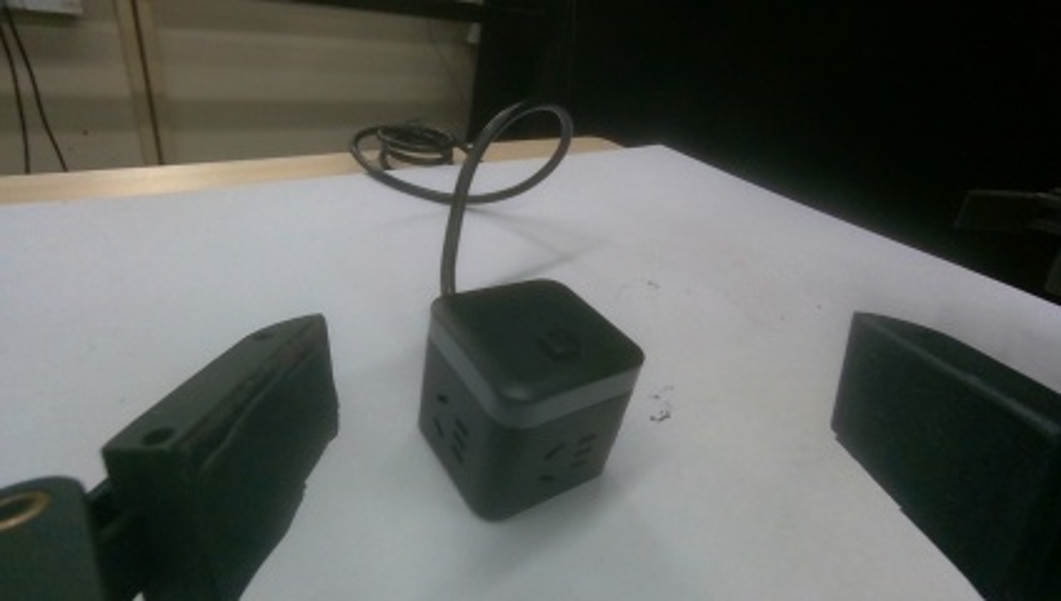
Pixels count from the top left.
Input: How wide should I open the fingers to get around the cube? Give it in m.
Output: Side to side, the width of the cube is about 0.072m.
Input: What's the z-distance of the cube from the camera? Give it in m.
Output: Along the camera's viewing axis, the cube is 0.160m out.
